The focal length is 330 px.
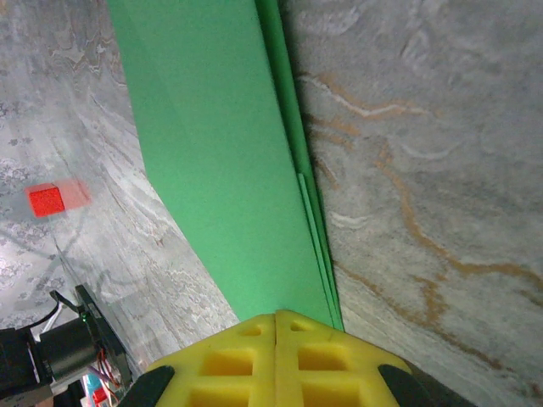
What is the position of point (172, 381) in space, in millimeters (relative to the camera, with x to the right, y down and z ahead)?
(-18, 32, 60)

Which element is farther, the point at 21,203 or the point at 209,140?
the point at 21,203

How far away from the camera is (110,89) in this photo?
0.499 ft

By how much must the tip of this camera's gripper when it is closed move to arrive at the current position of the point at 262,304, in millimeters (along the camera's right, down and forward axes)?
(-4, -5, 6)

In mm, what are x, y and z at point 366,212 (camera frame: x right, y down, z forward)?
(18, 2, 62)

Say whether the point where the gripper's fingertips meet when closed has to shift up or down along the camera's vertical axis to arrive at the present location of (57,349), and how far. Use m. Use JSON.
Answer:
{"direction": "down", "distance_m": 0.140}

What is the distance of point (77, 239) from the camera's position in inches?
15.32

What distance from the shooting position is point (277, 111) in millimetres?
68

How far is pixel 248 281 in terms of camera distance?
102 millimetres

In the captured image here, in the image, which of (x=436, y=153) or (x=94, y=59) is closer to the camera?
(x=436, y=153)

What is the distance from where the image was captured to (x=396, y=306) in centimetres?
6.3

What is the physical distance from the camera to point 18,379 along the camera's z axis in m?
0.354

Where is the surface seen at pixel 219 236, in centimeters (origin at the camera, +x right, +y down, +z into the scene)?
(-1.7, 1.1, 10.7)

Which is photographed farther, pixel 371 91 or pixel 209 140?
pixel 209 140

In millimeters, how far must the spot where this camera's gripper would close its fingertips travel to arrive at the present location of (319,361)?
23

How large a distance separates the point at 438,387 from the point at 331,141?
5.0 cm

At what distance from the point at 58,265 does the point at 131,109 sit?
0.683m

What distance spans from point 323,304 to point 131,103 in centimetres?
10.9

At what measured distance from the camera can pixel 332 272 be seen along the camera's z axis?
74 millimetres

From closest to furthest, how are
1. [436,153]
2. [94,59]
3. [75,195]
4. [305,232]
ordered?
1. [436,153]
2. [305,232]
3. [94,59]
4. [75,195]

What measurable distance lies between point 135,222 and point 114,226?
0.054m

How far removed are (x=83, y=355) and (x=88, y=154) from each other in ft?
1.018

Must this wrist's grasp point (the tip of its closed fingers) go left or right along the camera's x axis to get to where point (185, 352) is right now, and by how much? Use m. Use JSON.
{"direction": "left", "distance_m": 0.020}

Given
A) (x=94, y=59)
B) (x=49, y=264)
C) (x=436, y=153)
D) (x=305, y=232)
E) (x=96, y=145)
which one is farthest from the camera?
(x=49, y=264)

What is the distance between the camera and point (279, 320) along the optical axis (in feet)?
0.278

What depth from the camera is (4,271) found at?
0.618 metres

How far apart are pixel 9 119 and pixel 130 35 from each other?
0.629m
